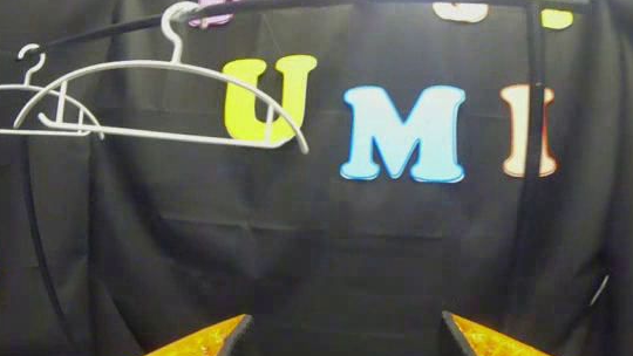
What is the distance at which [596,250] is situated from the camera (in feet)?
2.629

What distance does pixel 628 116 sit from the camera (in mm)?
710

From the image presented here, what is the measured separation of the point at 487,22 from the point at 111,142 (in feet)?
4.198

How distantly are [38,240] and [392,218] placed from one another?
89.8cm

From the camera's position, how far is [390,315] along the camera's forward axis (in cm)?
101.0

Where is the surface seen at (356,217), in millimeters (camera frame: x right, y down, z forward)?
(110, 123, 1026)

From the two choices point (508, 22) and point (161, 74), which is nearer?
point (508, 22)

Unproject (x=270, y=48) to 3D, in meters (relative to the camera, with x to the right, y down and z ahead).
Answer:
(-0.150, -0.452, 1.097)

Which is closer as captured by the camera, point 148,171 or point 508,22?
point 508,22

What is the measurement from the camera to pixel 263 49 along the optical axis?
1.103 meters

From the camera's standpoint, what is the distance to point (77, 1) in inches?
41.16

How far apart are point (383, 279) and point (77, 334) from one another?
3.618ft

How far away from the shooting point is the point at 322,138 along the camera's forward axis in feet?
3.435

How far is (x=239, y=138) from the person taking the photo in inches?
43.88

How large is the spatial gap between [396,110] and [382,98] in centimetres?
5.5

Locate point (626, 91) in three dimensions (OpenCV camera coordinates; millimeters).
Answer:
(817, -254, 722)

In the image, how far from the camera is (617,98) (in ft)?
2.465

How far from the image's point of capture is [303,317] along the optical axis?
1.056 metres

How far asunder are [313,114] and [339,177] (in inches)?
8.54

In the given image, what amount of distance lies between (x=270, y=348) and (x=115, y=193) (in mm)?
757
